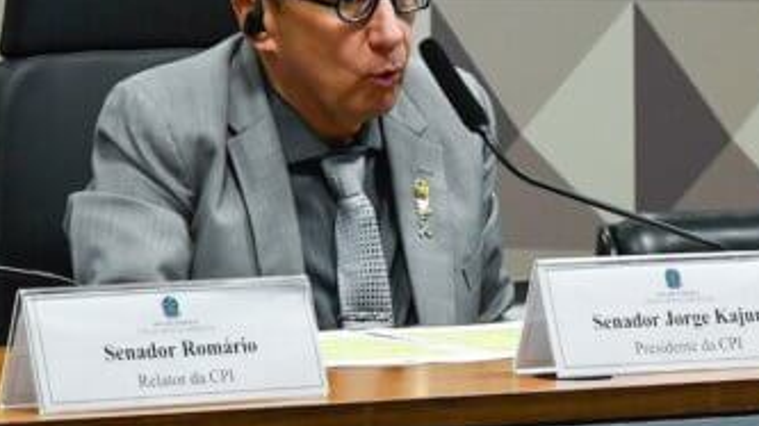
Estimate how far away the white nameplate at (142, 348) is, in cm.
383.2
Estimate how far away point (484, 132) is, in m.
4.945
